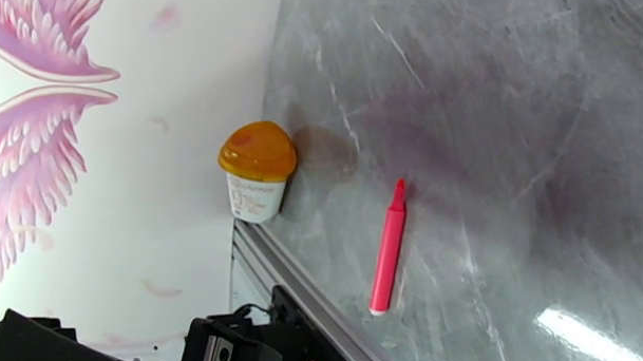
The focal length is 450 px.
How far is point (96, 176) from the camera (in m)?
0.595
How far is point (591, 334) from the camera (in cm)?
23.2
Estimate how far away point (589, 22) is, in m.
0.235
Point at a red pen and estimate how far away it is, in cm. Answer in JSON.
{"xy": [396, 214], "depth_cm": 37.1}
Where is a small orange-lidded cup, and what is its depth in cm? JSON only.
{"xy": [258, 156], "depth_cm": 50.6}
